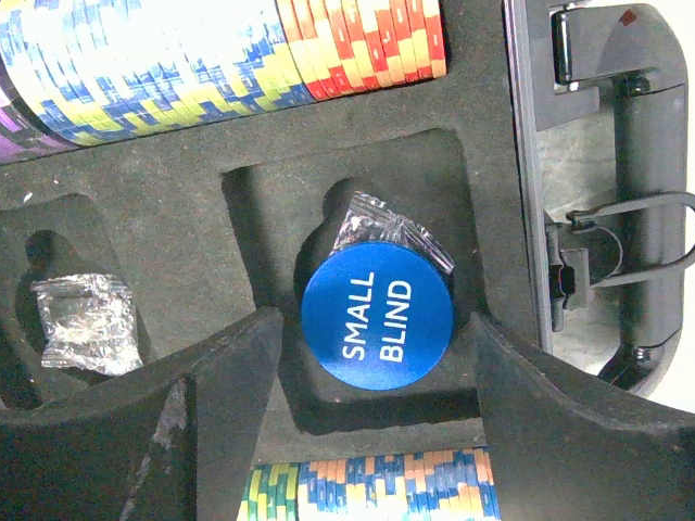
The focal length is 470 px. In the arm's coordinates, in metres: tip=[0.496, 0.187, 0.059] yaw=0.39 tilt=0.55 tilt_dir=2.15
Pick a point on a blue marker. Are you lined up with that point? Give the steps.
Blue marker: at (376, 315)
Spot straight below the gripper: (370, 317)
Offset right in the image ≈ 0.002 m
Offset up in the image ≈ 0.003 m
Image right, in the arm's axes = (cos(yaw), sin(yaw)) = (cos(0.39), sin(0.39)) = (0.925, 0.380)
Image up, in the arm's axes = (-sin(yaw), cos(yaw)) = (-0.380, 0.925)
Move = offset right × image right + offset up × image up = 0.002 × (0.925, 0.380) + 0.003 × (-0.380, 0.925) = (0.001, 0.004) m
Goal = tip + move = (0.496, 0.187) + (0.001, 0.004) = (0.497, 0.191) m
Length of the move = √(0.001² + 0.004²) = 0.004 m
Lined up (within 0.02 m)? 0.004 < 0.02, so yes
